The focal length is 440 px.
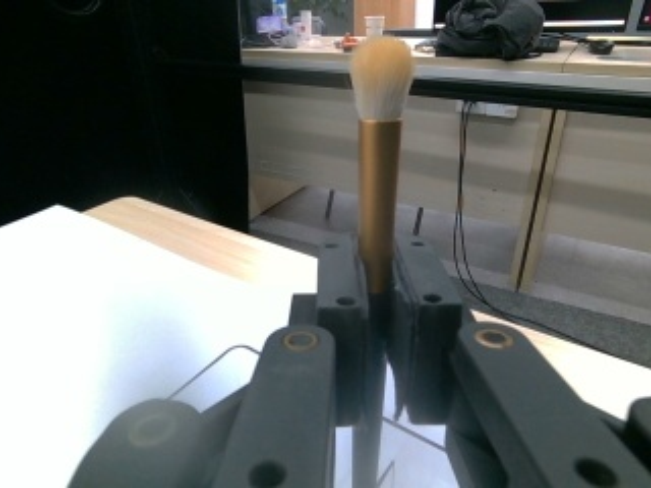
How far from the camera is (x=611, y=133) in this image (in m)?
1.13

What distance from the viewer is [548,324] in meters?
1.36

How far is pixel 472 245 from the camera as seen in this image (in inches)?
62.93

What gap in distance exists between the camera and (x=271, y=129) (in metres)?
1.76

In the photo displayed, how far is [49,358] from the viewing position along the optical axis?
1.147ft

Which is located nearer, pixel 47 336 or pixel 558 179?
pixel 47 336

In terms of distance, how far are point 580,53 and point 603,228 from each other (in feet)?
1.61

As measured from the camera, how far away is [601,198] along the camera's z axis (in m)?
1.21

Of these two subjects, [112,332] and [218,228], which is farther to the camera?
[218,228]

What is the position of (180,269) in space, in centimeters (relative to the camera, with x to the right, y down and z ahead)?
(-14.9, 2.6, 45.5)

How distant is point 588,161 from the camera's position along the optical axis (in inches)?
46.93

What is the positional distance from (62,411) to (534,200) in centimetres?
131.9

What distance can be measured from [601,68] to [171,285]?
110.6 cm

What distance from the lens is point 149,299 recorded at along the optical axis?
0.41 m

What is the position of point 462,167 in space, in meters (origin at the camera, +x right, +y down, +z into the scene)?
(0.433, -0.240, 1.385)

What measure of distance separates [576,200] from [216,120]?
3.612 ft

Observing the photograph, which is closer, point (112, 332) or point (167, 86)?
point (112, 332)
